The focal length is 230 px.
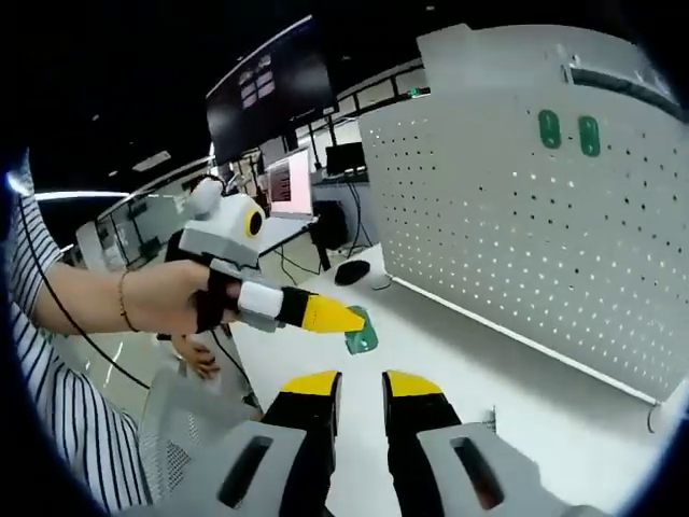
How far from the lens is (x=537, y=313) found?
256mm

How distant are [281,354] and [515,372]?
15.73 inches

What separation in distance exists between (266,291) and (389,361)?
0.25m

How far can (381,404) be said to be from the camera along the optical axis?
271 millimetres

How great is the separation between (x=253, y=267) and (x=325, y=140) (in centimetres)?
546.5

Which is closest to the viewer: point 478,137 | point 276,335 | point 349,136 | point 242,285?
point 242,285

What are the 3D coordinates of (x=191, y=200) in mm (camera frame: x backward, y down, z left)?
(-158, -57, 149)

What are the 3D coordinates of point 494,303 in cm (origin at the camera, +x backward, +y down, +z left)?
(-32.2, 6.4, -22.4)

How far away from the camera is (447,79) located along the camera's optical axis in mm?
1879

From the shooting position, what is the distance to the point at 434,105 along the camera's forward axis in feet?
0.83

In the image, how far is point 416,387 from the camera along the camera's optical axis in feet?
0.28

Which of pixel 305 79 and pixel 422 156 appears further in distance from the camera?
pixel 305 79

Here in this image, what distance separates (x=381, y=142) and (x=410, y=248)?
21.2 cm

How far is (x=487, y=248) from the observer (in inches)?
11.74

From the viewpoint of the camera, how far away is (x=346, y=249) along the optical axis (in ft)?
8.59

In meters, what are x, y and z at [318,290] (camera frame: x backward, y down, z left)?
(-0.565, 0.065, 0.100)

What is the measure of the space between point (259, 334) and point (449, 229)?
42.8 cm

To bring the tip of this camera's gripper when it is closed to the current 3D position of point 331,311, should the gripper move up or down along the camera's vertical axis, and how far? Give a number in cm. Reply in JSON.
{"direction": "up", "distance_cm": 1.9}

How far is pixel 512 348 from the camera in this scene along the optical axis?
0.29m

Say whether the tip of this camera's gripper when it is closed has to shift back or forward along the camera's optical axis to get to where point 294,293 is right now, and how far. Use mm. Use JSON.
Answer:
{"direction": "forward", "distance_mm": 37}

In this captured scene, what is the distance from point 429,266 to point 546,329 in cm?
24.8

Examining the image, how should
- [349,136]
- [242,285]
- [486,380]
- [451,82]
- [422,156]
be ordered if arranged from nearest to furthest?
1. [242,285]
2. [486,380]
3. [422,156]
4. [451,82]
5. [349,136]

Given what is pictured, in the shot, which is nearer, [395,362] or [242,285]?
[242,285]

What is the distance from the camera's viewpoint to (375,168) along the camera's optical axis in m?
0.42

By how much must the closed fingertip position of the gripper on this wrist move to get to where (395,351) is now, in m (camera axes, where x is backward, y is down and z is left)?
(-0.225, 0.088, -0.051)

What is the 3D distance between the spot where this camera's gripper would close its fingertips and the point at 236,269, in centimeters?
12.9

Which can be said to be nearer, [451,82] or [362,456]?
[362,456]
